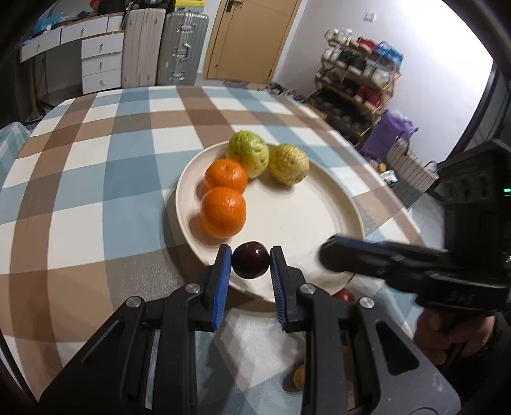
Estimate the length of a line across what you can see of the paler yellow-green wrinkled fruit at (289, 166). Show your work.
Physical size ≈ 5.5 cm
Edge pixels: (289, 144), (289, 185)
Size in the image = 185 − 144 = 41 px
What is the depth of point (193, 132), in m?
0.313
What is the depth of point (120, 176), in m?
0.209
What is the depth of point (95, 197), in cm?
17.7
